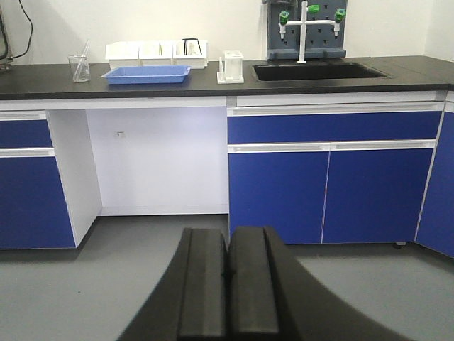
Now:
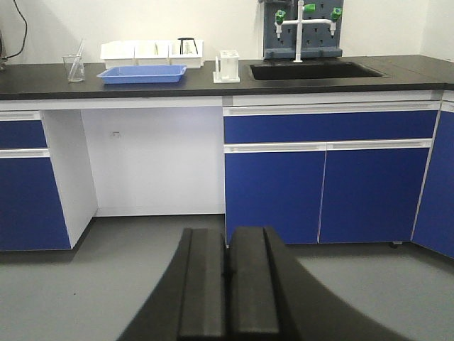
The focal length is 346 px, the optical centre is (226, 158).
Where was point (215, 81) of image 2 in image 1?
[219, 81]
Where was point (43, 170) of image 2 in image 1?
[48, 169]
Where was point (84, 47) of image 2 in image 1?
[89, 47]
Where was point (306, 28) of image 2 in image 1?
[310, 28]
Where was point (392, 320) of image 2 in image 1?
[395, 321]
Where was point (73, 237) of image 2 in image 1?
[77, 236]
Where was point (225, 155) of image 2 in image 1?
[229, 155]
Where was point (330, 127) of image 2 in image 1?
[333, 127]
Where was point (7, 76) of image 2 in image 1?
[12, 76]
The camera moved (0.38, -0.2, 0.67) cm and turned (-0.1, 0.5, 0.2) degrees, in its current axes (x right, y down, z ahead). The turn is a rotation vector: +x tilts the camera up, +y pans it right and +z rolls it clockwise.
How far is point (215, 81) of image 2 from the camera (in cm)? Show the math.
Match in image 1: (219, 81)
Lens distortion: small
With the camera's turn undone = (219, 81) rotated by (0.1, -0.5, -0.2) degrees = (216, 80)
Parallax in x = 216 - 215 = 1 px, too small to triangulate
Estimated depth: about 132.4 cm
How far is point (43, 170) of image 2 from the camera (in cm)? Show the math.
Match in image 1: (48, 169)
Lens distortion: small
With the camera's turn undone = (48, 169) rotated by (0.1, -0.5, -0.2) degrees = (44, 169)
Parallax in x = 44 - 43 = 1 px, too small to triangulate
Estimated depth: about 136.2 cm
